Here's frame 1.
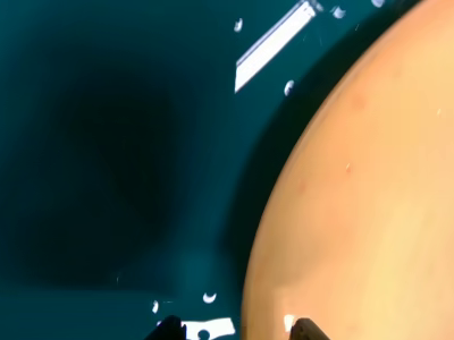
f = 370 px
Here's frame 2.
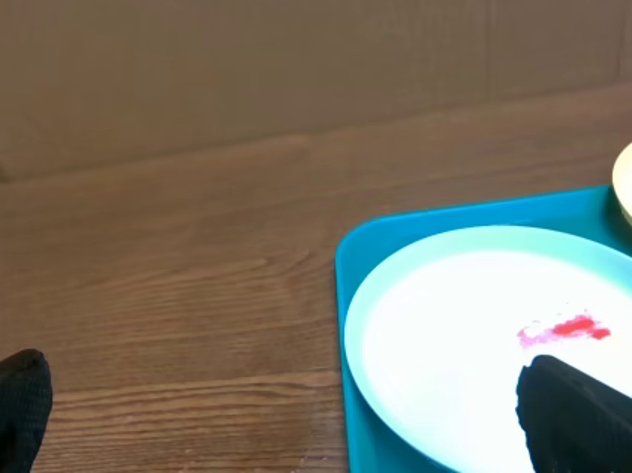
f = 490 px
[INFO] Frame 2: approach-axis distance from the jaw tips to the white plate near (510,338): 14.9 cm
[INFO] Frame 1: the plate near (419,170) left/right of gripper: Right
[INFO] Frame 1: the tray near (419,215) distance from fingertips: 7.0 cm
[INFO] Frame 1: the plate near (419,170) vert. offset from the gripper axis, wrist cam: 3.2 cm up
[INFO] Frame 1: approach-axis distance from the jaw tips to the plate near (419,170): 3.6 cm
